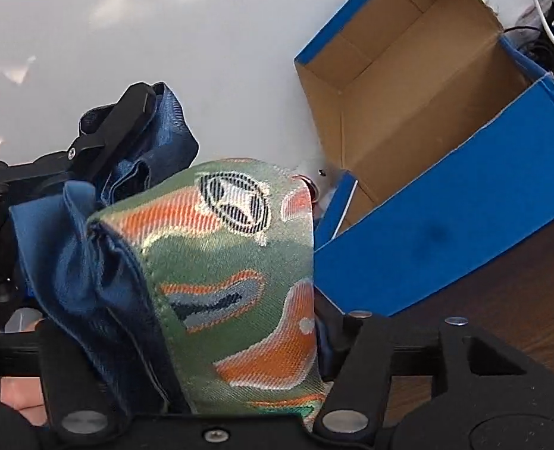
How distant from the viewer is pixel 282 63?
30.01 inches

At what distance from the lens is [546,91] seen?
0.846 ft

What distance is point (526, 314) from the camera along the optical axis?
253 mm

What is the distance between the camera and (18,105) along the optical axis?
1.145 metres

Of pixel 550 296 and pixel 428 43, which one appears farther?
pixel 428 43

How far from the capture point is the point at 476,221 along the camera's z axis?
32.4 centimetres

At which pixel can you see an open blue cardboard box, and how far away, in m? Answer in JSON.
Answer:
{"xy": [459, 174], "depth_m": 0.312}

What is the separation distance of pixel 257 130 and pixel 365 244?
0.541 meters

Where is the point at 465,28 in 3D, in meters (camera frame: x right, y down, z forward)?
(0.241, -0.233, 0.476)

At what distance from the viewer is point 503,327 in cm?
26.3

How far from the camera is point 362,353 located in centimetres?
8.3

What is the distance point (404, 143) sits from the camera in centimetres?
52.4

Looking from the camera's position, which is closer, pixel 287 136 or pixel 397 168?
pixel 397 168

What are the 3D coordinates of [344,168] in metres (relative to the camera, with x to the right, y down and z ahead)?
(0.087, -0.071, 0.568)

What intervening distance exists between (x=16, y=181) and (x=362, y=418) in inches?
6.82

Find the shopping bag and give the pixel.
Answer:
[238, 269]

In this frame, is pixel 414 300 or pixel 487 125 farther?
pixel 414 300

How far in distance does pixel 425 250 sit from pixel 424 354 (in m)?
0.282

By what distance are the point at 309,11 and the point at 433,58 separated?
271 millimetres
